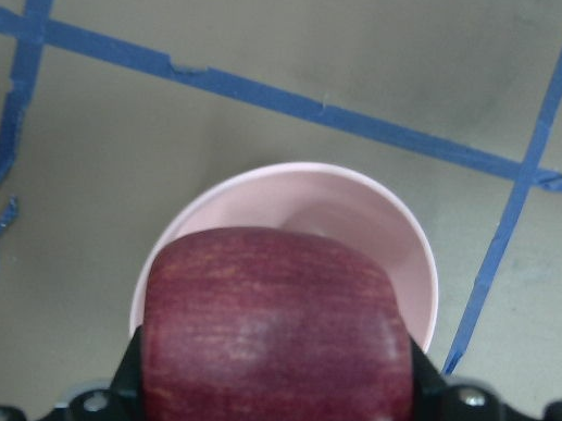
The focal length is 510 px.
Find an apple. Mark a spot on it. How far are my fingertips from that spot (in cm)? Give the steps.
Where the fingertips would meet: at (268, 352), depth ≈ 15.9 cm
Apple: at (277, 361), depth ≈ 12.0 cm
Forward = object depth − fingertip depth = 12.0 − 15.9 = -3.9 cm
Right of the fingertips ≈ -0.1 cm
Down from the fingertips ≈ -0.7 cm
Total distance = √(forward² + right² + down²) = √((-3.9)² + (-0.1)² + (-0.7)²) = 4.0 cm
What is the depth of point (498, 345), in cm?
28.2
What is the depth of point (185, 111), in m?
0.218
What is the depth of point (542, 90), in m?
0.251
